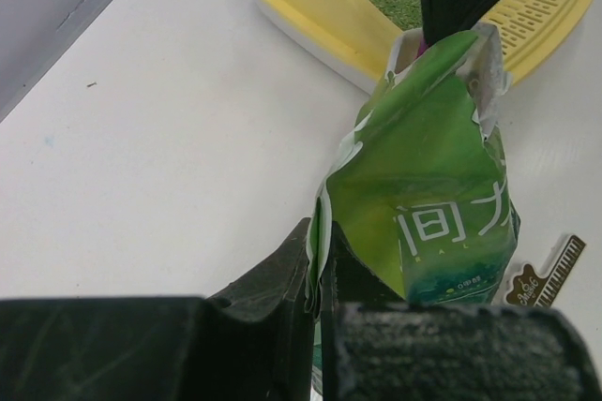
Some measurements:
Query: If the green bag at (426, 220) is the target, which direction of camera turn would correct the aim, right or left?
Result: right
Query: If this photo were placed immediately to the right of another photo, would the green bag at (426, 220) be closer to the join than to this photo's outer edge?
Result: no
